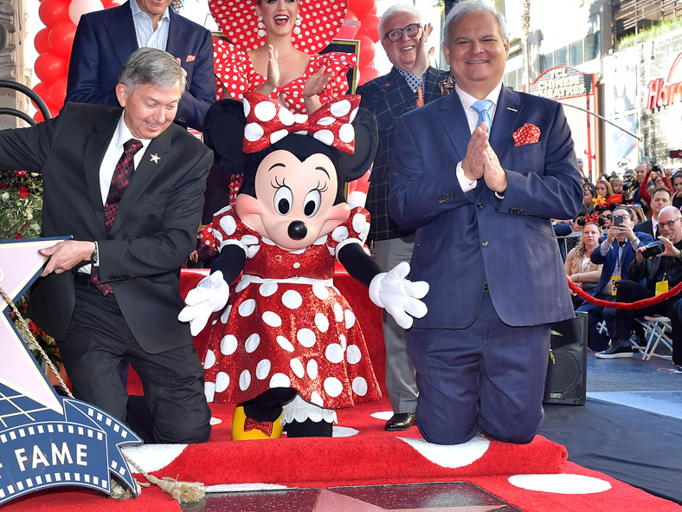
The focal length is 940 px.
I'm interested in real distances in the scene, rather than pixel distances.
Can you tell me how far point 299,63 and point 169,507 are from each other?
2.10 metres

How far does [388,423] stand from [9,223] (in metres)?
2.02

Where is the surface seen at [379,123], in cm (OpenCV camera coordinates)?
(19, -65, 460)

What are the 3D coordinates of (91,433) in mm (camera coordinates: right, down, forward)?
(-760, 540, 2862)

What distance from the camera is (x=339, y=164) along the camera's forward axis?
3710 millimetres

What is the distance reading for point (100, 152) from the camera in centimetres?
342

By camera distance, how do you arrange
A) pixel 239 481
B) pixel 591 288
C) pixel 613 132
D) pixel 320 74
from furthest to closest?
pixel 613 132, pixel 591 288, pixel 320 74, pixel 239 481

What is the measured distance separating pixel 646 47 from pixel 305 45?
84.9 ft

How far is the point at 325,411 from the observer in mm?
3572

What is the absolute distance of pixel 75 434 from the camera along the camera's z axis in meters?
2.84

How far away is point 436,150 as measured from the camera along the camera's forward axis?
143 inches

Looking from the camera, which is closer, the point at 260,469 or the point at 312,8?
the point at 260,469

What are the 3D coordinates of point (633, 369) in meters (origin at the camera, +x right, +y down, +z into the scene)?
(2.30, 0.89, 7.42)

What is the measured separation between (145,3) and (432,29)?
150cm

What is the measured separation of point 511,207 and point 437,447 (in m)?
0.90

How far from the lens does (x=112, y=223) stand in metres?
3.38

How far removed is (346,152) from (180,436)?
49.9 inches

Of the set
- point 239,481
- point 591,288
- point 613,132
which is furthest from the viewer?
point 613,132

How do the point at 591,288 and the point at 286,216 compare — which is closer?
the point at 286,216

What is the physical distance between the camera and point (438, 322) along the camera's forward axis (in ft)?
11.4

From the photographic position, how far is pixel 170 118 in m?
3.37

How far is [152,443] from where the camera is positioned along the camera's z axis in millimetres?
3500

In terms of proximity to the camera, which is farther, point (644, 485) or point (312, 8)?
point (312, 8)
